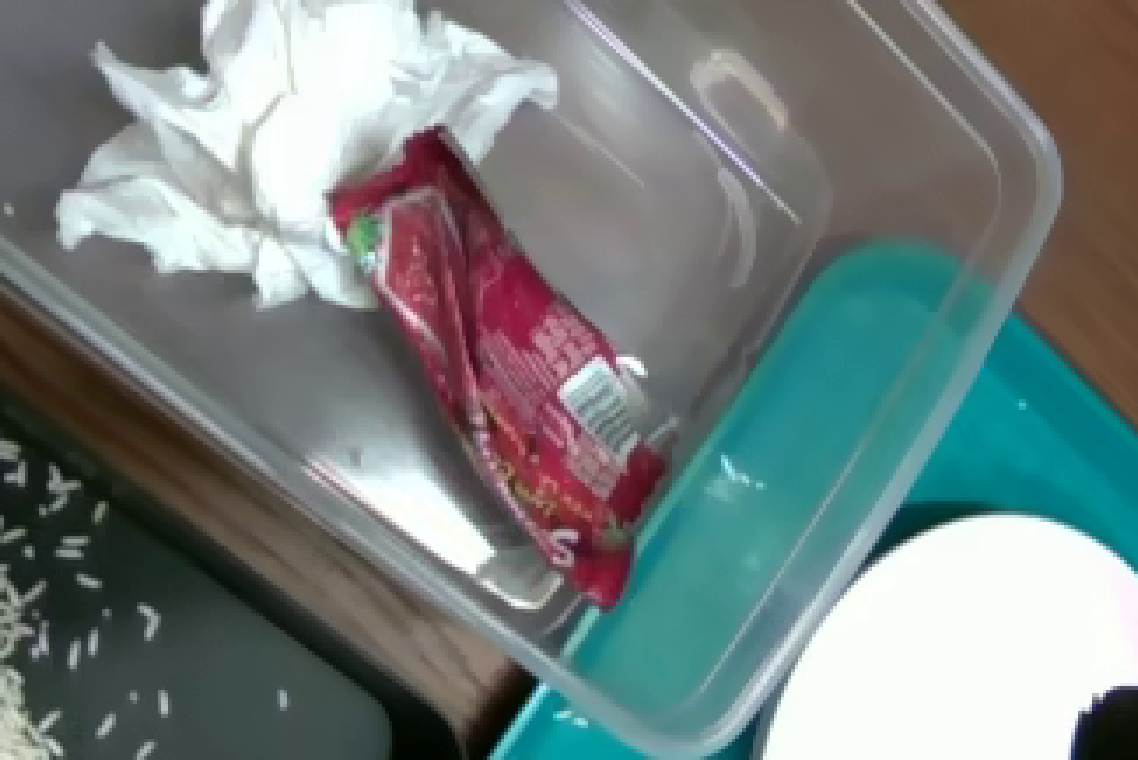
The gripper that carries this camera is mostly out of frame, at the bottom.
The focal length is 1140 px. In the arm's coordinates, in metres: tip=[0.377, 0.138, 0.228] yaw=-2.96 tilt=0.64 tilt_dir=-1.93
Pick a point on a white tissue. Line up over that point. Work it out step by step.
White tissue: pixel (334, 75)
Spot straight below the gripper: (223, 515)
Gap right in the image ≈ 0.016 m
Gap up in the image ≈ 0.110 m
Image right, in the arm's axes = (cos(yaw), sin(yaw)) = (cos(-2.96), sin(-2.96)) = (-0.984, -0.181)
Image up, in the arm's axes = (-sin(yaw), cos(yaw)) = (0.181, -0.984)
Move = gap right × image right + gap up × image up = 0.016 × (-0.984, -0.181) + 0.110 × (0.181, -0.984) = (0.004, -0.111) m
Goal = tip + move = (0.377, 0.138) + (0.004, -0.111) = (0.381, 0.027) m
Length of the move = √(0.004² + (-0.111)²) = 0.111 m
Lined up before the move (within 0.02 m)? 0.111 ≥ 0.02, so no
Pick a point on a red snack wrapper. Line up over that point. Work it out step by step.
Red snack wrapper: pixel (519, 362)
Spot straight below the gripper: (223, 515)
Gap right in the image ≈ 0.073 m
Gap up in the image ≈ 0.044 m
Image right, in the arm's axes = (cos(yaw), sin(yaw)) = (cos(-2.96), sin(-2.96)) = (-0.984, -0.181)
Image up, in the arm's axes = (-sin(yaw), cos(yaw)) = (0.181, -0.984)
Move = gap right × image right + gap up × image up = 0.073 × (-0.984, -0.181) + 0.044 × (0.181, -0.984) = (-0.064, -0.057) m
Goal = tip + move = (0.377, 0.138) + (-0.064, -0.057) = (0.313, 0.081) m
Length of the move = √((-0.064)² + (-0.057)²) = 0.086 m
Lined up before the move (within 0.02 m)? 0.086 ≥ 0.02, so no
